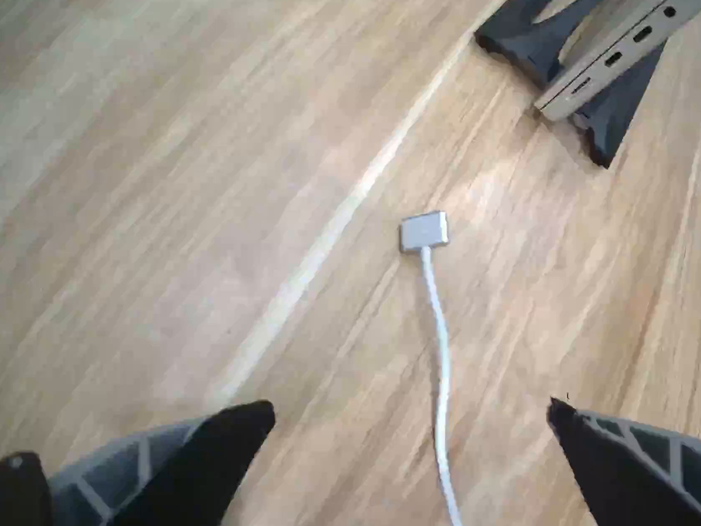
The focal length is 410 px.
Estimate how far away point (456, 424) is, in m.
0.159
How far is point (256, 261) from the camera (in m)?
0.139
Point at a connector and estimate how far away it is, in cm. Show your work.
Pixel: (428, 230)
Endpoints: (400, 237), (447, 226)
Apparent size = √((447 − 400)² + (237 − 226)²) = 48 px
True size ≈ 1.9 cm
Distance from the camera = focal length × true size / apparent size = 410 × 1.9 / 48 = 16.2 cm
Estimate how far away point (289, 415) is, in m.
0.136
